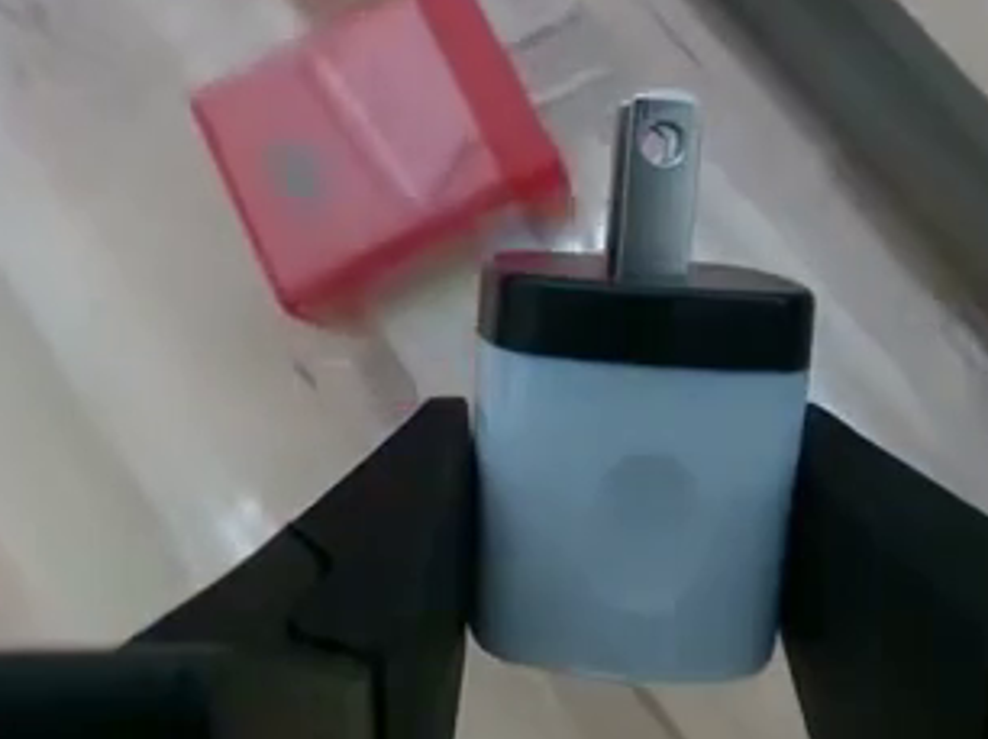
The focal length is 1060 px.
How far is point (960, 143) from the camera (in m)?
0.19
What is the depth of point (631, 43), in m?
0.21
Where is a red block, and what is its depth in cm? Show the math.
Position in the image: (379, 143)
Endpoints: (242, 216), (519, 83)
Size in pixels = sqrt((519 - 242)^2 + (216 - 83)^2) = 307 px
True size ≈ 5.4 cm
Depth = focal length * true size / size in pixels = 1060 * 5.4 / 307 = 18.6 cm
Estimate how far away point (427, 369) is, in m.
0.20
